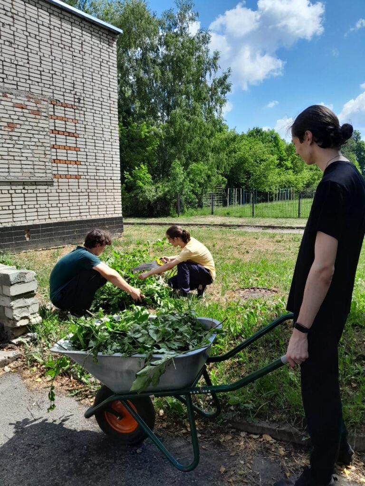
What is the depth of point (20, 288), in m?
4.086
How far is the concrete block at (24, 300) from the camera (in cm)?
417.6
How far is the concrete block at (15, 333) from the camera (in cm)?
419.5
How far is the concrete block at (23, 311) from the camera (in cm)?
417.2
